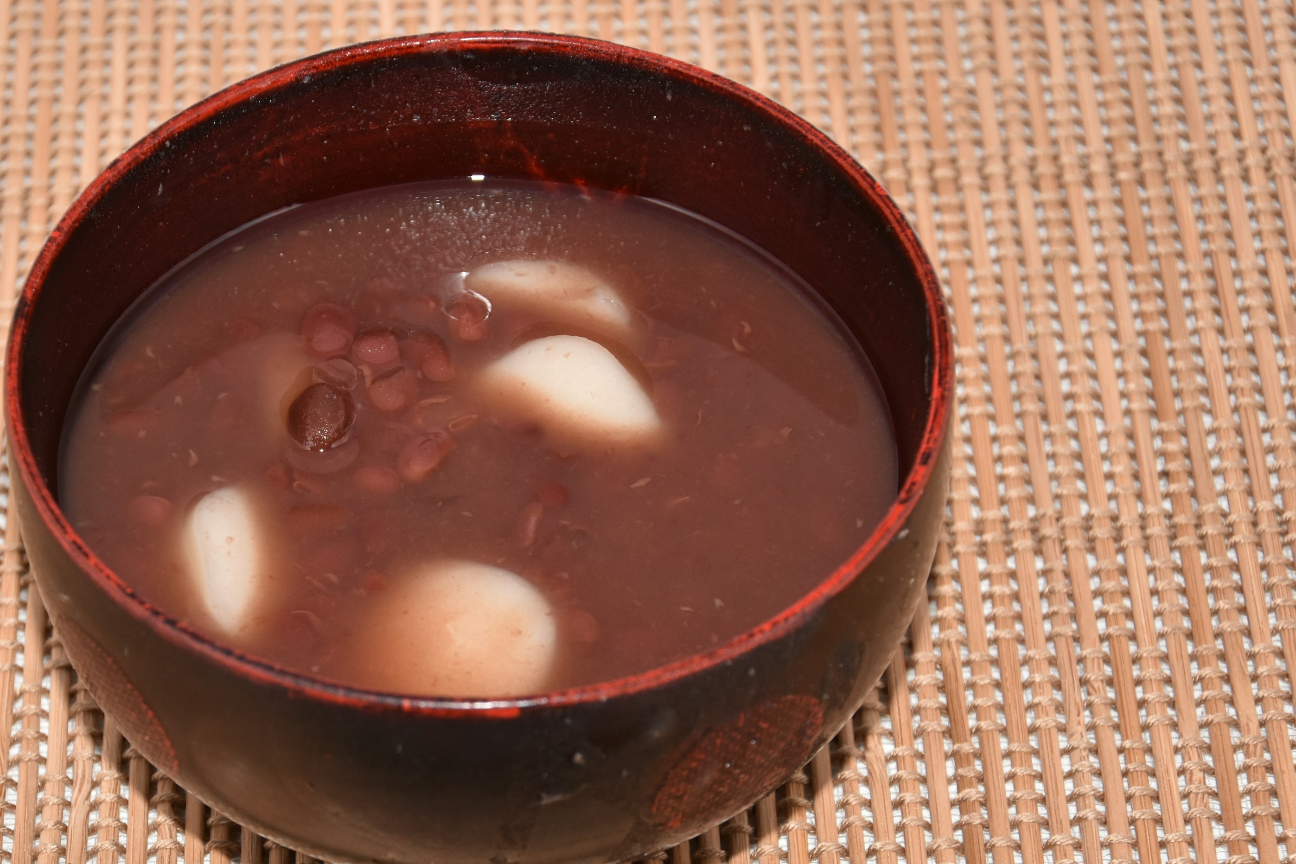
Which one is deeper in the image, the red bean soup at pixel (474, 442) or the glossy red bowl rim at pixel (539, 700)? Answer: The red bean soup is further.
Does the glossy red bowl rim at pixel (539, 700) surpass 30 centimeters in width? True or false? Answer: false
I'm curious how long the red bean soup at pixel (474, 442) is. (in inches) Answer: My estimate is 4.3 inches.
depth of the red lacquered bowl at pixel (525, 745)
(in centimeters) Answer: The red lacquered bowl at pixel (525, 745) sits about 32.2 centimeters away.
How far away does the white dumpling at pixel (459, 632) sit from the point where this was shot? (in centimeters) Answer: It's 35.5 centimeters away.
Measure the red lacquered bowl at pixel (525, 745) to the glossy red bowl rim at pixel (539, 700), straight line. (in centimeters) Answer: Somewhere around 0.7 centimeters.
